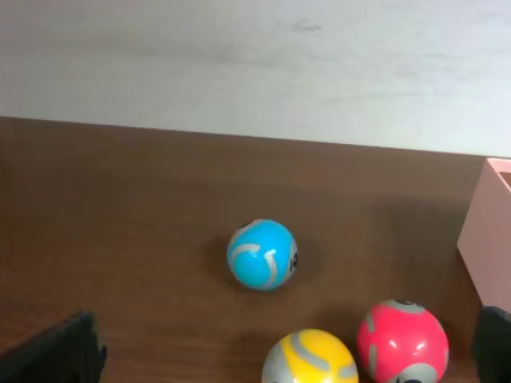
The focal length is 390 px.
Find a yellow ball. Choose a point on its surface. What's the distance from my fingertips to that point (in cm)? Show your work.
Where the fingertips would meet: pixel (287, 330), depth ≈ 9.5 cm
Yellow ball: pixel (310, 378), depth ≈ 21.9 cm
Ahead = object depth - fingertip depth = 21.9 - 9.5 = 12.4 cm
Right of the fingertips ≈ 1.2 cm
Down from the fingertips ≈ 7.1 cm
Straight-line distance = sqrt(ahead^2 + right^2 + down^2) = sqrt(12.4^2 + 1.2^2 + 7.1^2) = 14.3 cm
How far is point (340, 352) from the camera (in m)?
0.238
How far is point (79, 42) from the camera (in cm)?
60.3
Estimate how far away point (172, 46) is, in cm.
59.0
